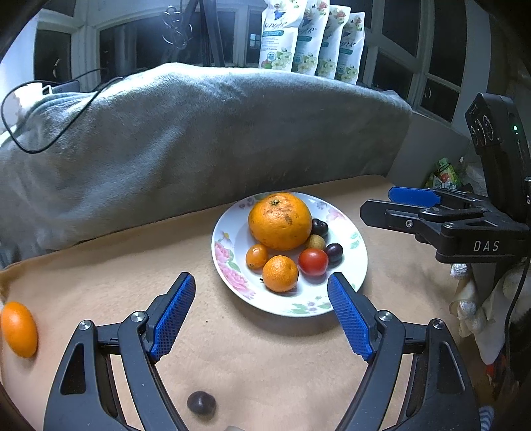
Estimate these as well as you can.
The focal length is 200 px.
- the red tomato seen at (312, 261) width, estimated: 3.2 centimetres
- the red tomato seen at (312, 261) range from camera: 20.8 centimetres
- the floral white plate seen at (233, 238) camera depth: 23.5 centimetres
